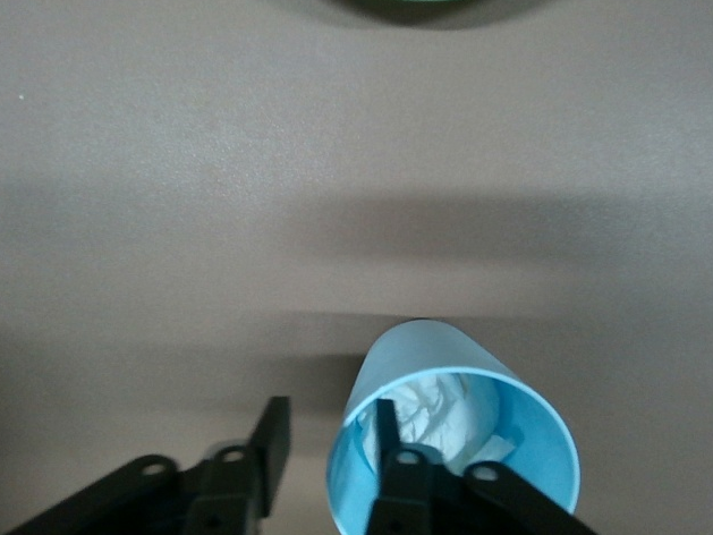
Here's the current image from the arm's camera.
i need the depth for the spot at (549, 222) The camera is 0.196 meters from the spot at (549, 222).
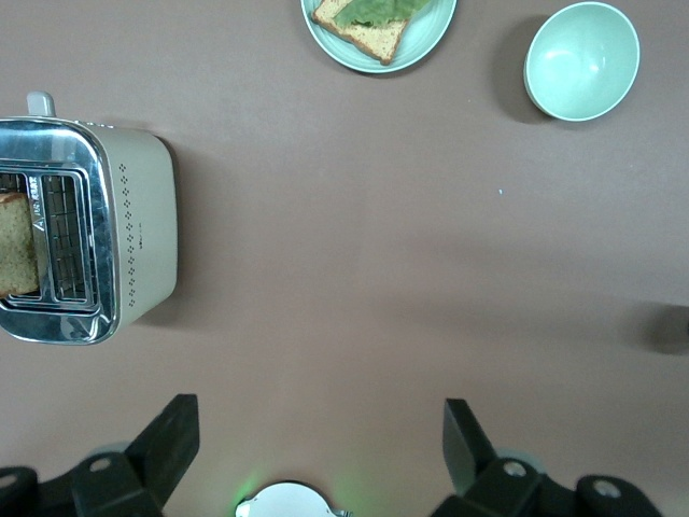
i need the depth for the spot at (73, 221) The camera is 0.472 meters from the spot at (73, 221).
